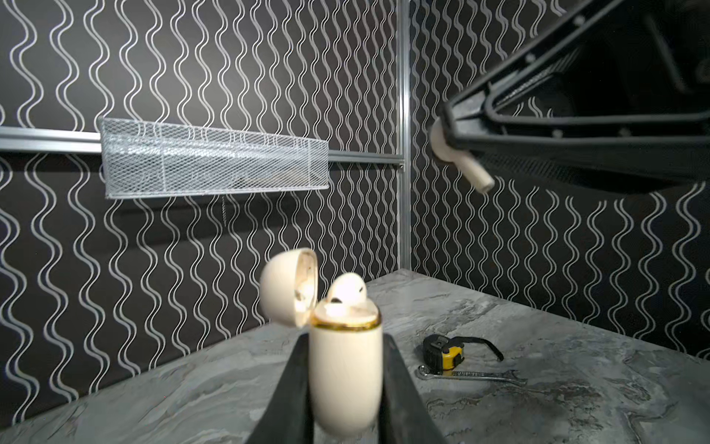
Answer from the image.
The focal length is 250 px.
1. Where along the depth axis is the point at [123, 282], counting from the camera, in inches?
18.3 inches.
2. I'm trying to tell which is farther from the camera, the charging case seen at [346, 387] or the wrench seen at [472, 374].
The wrench.
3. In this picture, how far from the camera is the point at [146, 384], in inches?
16.7 inches.
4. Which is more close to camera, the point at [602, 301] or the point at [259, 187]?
The point at [259, 187].
